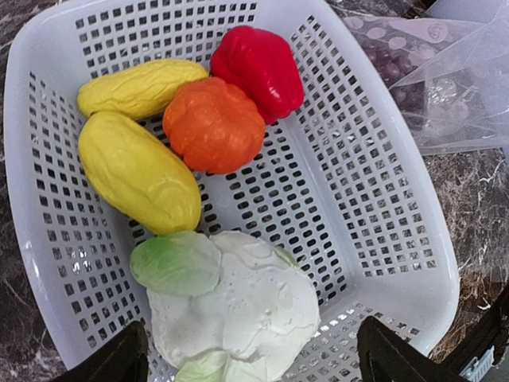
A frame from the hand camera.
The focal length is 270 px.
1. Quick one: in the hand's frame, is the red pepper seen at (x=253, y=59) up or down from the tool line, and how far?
The up/down move of the end effector in its own frame that lines it up with the red pepper seen at (x=253, y=59) is 10.3 centimeters up.
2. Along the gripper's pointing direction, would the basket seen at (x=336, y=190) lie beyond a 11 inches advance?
no
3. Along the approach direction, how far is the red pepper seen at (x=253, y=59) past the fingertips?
In the gripper's forward direction, the gap from the tips to the red pepper seen at (x=253, y=59) measures 17.5 centimeters.
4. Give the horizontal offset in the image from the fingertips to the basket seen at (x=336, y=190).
Laterally, the basket seen at (x=336, y=190) lies away from the gripper tips by 8.0 centimeters right.
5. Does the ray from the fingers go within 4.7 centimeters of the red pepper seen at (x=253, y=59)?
no
